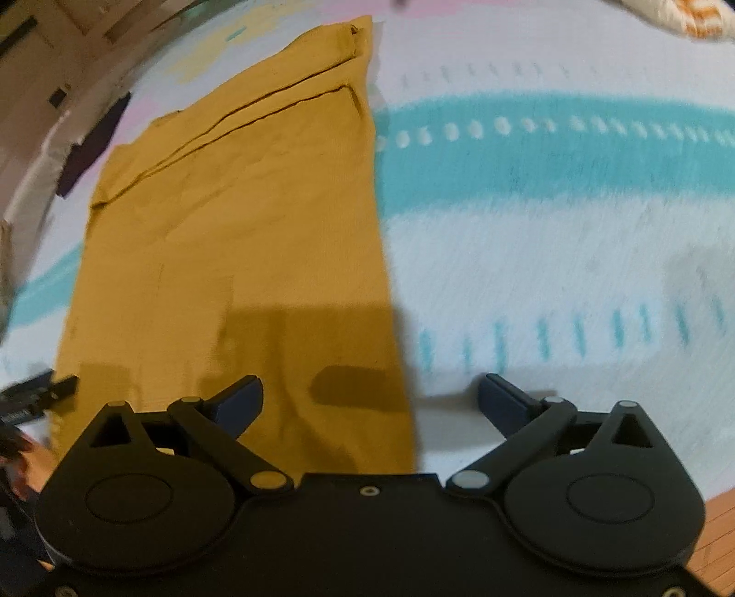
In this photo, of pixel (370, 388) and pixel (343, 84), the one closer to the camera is pixel (370, 388).
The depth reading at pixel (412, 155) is twenty centimetres.
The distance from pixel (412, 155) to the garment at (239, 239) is thirteen centimetres.
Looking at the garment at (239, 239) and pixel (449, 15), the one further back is pixel (449, 15).
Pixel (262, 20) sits forty-four centimetres from the camera.
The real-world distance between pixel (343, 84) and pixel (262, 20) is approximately forty-two centimetres.
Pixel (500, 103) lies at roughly twenty centimetres from the camera.
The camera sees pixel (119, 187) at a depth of thirty-three centimetres.
